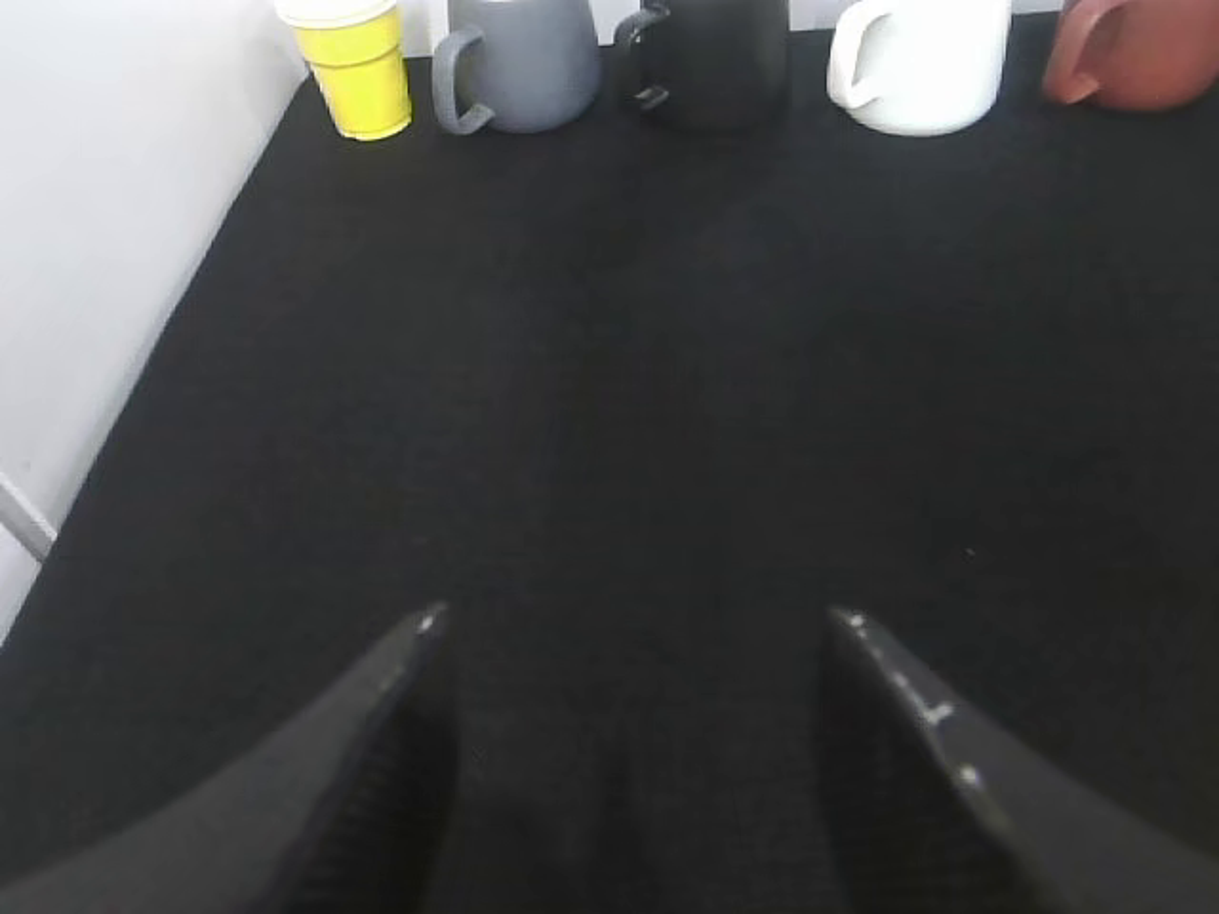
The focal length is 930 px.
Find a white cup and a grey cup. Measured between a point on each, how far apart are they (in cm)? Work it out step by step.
White cup: at (917, 65), depth ~ 49.7 cm
Grey cup: at (519, 58), depth ~ 52.7 cm
Offset across the image ~ 21.3 cm
Depth offset = 52.7 - 49.7 = 3.0 cm
Total distance = sqrt(offset across the image**2 + depth offset**2) = sqrt(21.3**2 + 3.0**2) = 21.5 cm
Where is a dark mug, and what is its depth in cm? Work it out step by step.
Pixel: (699, 61)
Opposite edges: (618, 64), (787, 64)
Span in the image = 787 - 618 = 169 px
Actual span ~ 9.6 cm
Depth = focal length * actual span / span in the image = 930 * 9.6 / 169 = 52.8 cm
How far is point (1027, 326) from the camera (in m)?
0.401
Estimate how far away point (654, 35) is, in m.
0.516
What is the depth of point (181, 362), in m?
0.440
